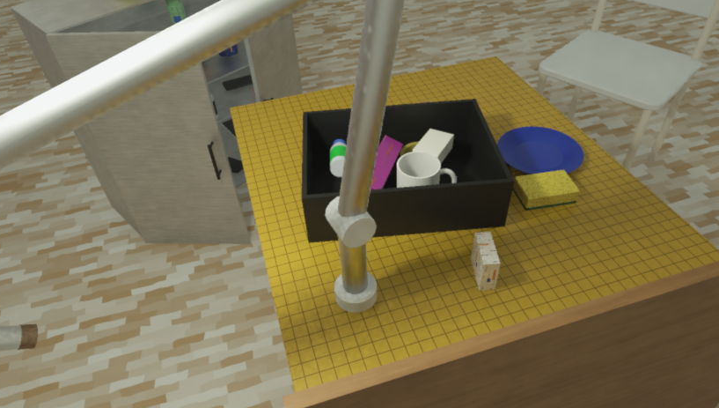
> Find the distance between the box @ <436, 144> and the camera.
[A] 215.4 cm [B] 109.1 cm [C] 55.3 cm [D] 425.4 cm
B
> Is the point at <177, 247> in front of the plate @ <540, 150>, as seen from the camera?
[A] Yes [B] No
B
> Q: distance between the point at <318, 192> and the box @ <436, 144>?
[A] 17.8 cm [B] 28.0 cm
B
